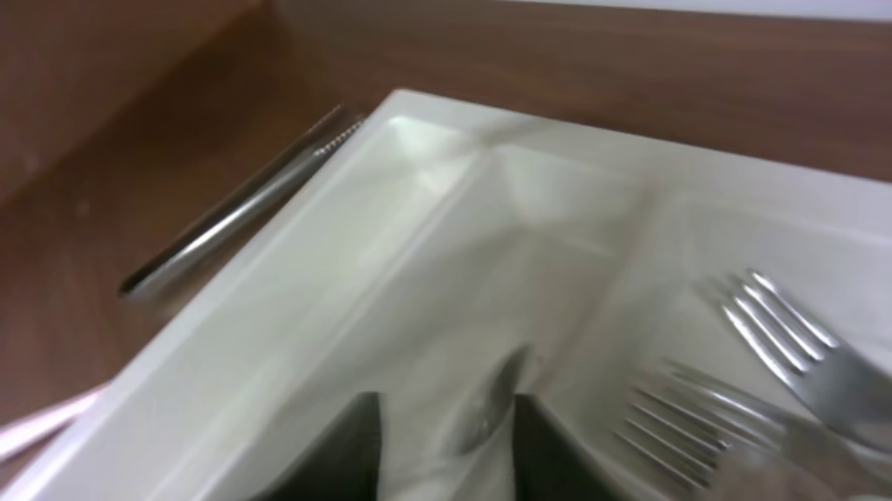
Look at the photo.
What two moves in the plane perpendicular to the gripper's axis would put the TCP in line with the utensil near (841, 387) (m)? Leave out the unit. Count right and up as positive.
0.132, -0.033

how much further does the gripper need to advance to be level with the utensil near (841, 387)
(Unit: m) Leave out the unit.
0.045

